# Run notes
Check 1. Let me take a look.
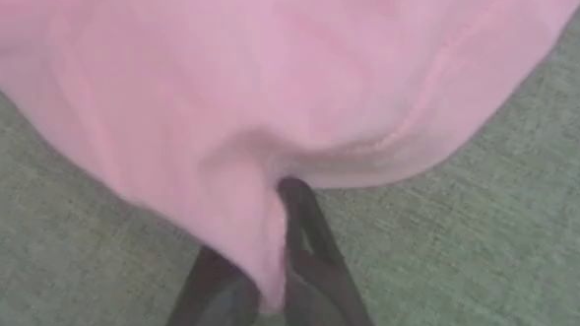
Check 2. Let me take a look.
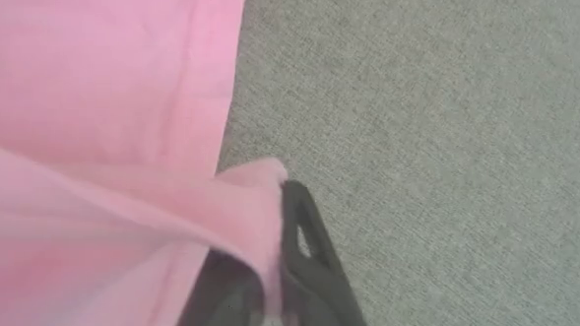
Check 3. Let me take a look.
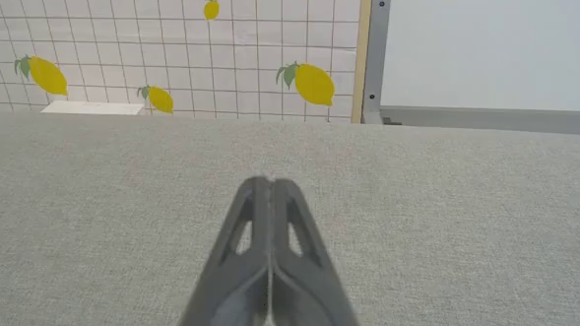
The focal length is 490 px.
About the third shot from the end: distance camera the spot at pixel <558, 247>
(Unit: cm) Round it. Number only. 10
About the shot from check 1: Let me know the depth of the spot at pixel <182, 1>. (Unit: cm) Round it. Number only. 10
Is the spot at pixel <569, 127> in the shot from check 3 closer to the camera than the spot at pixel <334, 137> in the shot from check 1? nope
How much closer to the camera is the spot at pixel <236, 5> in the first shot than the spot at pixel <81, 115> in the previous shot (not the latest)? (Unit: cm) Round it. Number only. 6
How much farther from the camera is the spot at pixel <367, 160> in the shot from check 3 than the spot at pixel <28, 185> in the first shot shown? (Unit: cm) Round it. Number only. 33
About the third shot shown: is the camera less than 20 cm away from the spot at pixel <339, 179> nope
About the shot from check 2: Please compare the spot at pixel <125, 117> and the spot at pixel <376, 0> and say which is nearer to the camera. spot at pixel <125, 117>
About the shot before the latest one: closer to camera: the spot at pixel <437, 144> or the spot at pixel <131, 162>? spot at pixel <131, 162>
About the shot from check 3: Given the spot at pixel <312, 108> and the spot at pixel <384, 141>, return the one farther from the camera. spot at pixel <312, 108>
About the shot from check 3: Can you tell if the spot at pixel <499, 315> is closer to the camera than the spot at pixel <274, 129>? yep
